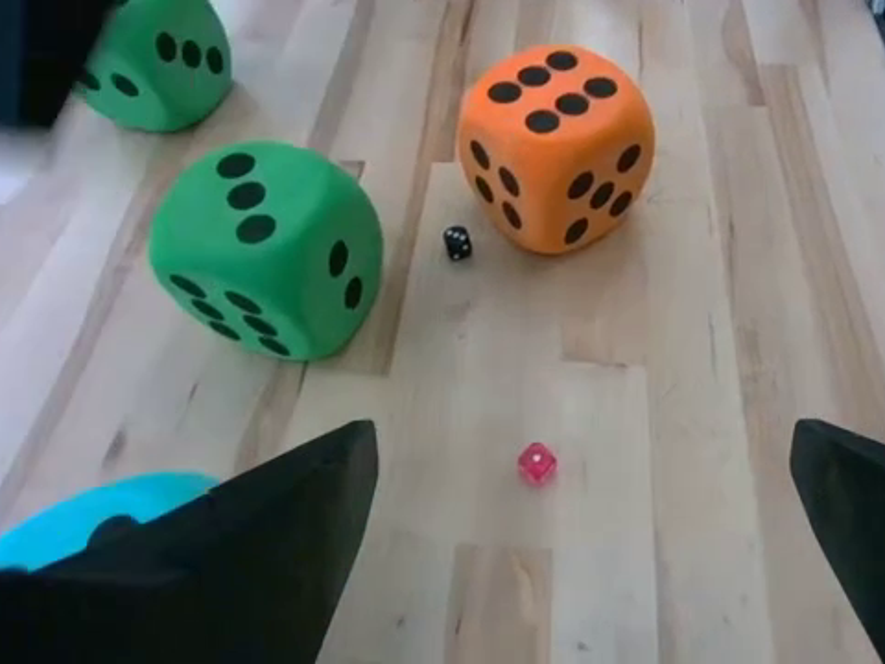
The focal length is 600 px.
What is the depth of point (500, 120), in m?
0.290
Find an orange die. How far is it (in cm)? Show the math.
Pixel: (555, 118)
Edge pixels: (514, 55), (604, 235)
Apparent span = √((604 − 514)² + (235 − 55)²) = 201 px
Physical span ≈ 10.6 cm
Depth = focal length × physical span ÷ apparent span = 600 × 10.6 ÷ 201 = 31.6 cm
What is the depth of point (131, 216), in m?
0.368
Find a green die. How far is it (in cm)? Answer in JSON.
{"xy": [264, 242], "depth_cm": 25.1}
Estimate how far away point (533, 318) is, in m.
0.323
